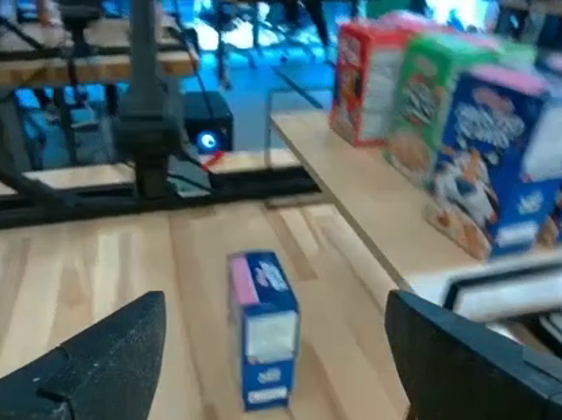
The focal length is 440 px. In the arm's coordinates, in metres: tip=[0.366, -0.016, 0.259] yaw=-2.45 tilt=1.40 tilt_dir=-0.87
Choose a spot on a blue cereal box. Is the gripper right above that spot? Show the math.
Blue cereal box: at (264, 307)
Spot straight below the gripper: below the picture
Error right in the picture: about 0.002 m
Error up in the picture: about 0.162 m
Picture right, in the arm's axes = (cos(yaw), sin(yaw)) = (cos(-2.45), sin(-2.45)) = (-0.770, -0.638)
Picture up, in the arm's axes = (-sin(yaw), cos(yaw)) = (0.638, -0.770)
Move = error right * picture right + error up * picture up = 0.002 * (-0.770, -0.638) + 0.162 * (0.638, -0.770) = (0.102, -0.126) m
Target = tip + move = (0.366, -0.016) + (0.102, -0.126) = (0.468, -0.142) m
Length of the move = sqrt(0.102^2 + (-0.126)^2) = 0.162 m
Lined up (within 0.02 m)? 0.162 >= 0.02, so no
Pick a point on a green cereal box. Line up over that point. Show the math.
Green cereal box: at (441, 54)
Spot straight below the gripper: below the picture
Error right in the picture: about 0.152 m
Error up in the picture: about 0.304 m
Picture right, in the arm's axes = (cos(yaw), sin(yaw)) = (cos(-2.45), sin(-2.45)) = (-0.770, -0.638)
Picture up, in the arm's axes = (-sin(yaw), cos(yaw)) = (0.638, -0.770)
Move = error right * picture right + error up * picture up = 0.152 * (-0.770, -0.638) + 0.304 * (0.638, -0.770) = (0.077, -0.331) m
Target = tip + move = (0.366, -0.016) + (0.077, -0.331) = (0.443, -0.347) m
Length of the move = sqrt(0.077^2 + (-0.331)^2) = 0.340 m
Lined up before the move (within 0.02 m)? 0.340 >= 0.02, so no
